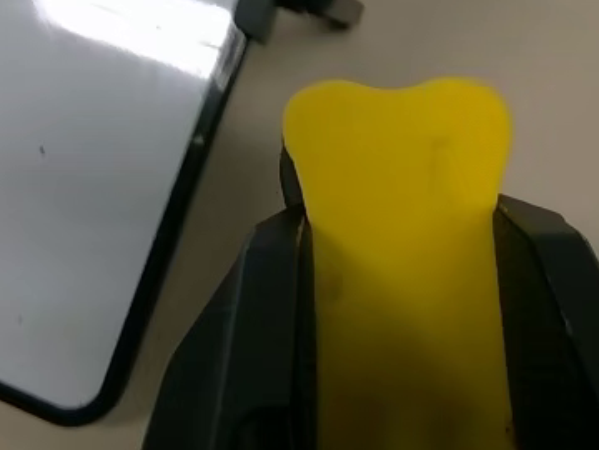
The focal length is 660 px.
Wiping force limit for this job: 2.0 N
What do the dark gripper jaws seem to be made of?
Black plastic or metal
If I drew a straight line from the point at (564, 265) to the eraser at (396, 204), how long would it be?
approx 25mm
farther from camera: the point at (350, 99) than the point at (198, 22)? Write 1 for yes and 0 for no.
0
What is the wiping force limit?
2.0 N
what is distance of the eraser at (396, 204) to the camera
I'd estimate 90mm.
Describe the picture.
A black gripper holds a yellow object, probably an eraser, above a pale surface beside a black-framed whiteboard.
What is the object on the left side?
A whiteboard with a black frame
